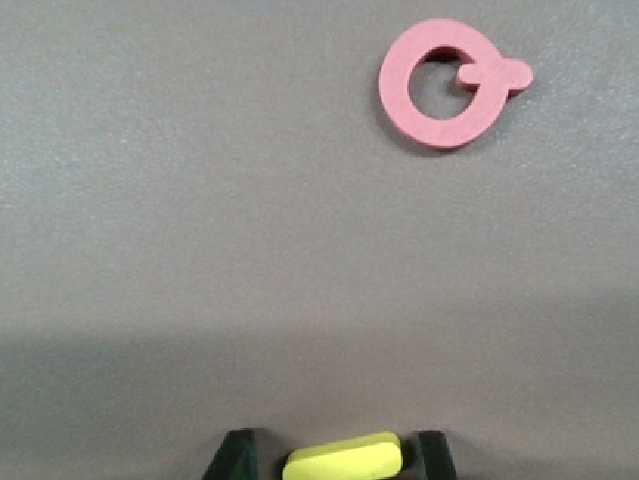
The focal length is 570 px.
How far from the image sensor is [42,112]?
0.539 ft

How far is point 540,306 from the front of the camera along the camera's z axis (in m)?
0.150

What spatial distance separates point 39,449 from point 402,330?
0.107 m

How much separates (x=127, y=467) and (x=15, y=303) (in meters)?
0.055

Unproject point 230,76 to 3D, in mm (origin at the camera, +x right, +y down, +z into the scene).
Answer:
(-24, -45, 159)

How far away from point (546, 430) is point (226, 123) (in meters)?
0.121

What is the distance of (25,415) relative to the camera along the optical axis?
16.6 centimetres

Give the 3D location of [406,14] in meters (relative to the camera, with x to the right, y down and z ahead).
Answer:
(0.024, -0.061, 0.153)

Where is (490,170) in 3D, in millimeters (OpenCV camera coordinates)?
(46, -19, 151)

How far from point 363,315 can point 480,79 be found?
0.227ft

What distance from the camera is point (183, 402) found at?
16.1 cm

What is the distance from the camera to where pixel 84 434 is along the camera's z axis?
164mm

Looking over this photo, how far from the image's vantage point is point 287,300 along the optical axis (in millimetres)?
158

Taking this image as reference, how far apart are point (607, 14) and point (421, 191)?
0.069 metres

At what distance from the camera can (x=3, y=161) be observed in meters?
0.166

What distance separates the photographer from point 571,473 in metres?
0.149

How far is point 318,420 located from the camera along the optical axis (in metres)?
0.157

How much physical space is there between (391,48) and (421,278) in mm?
61
